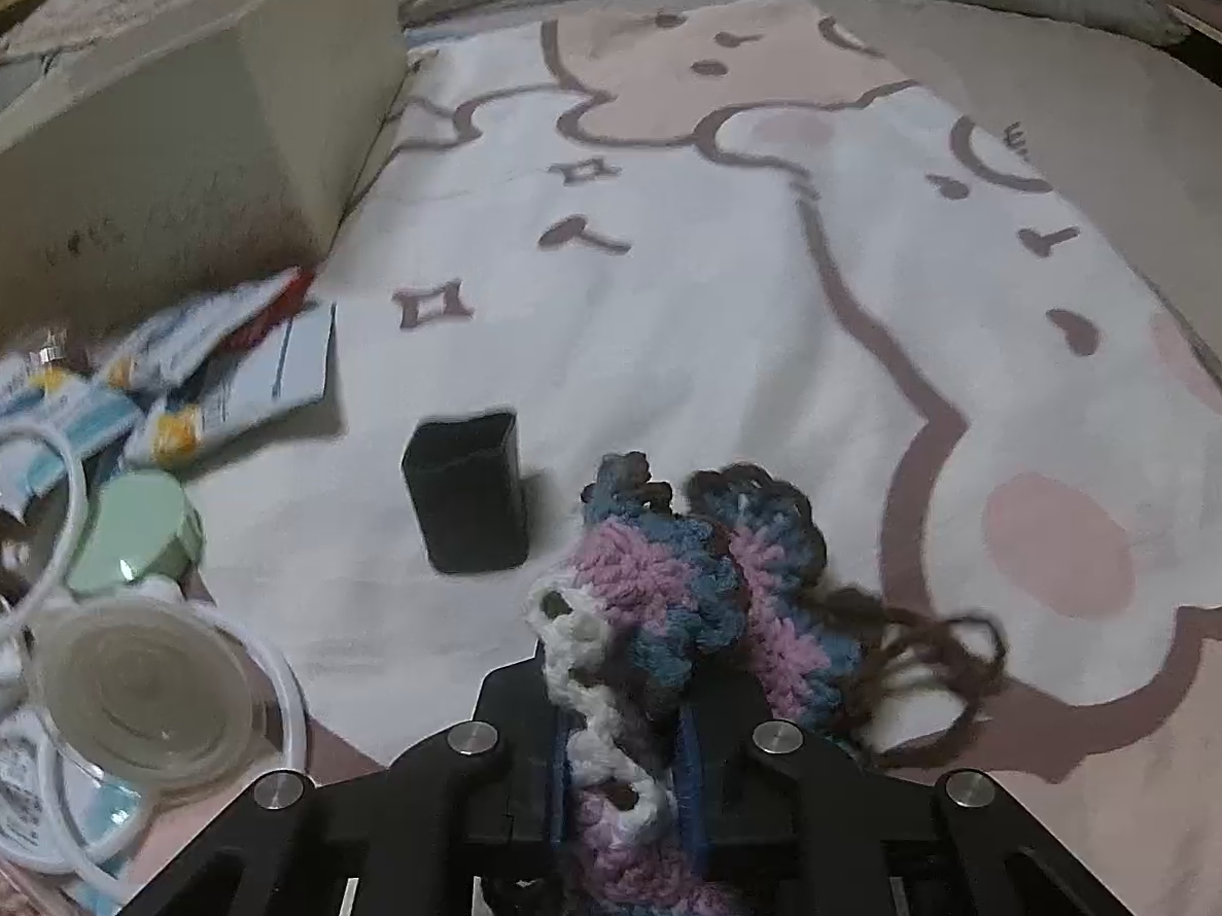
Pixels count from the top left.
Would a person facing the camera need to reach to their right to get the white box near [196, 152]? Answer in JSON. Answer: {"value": "yes"}
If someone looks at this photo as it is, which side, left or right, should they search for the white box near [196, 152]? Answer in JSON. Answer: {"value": "left"}
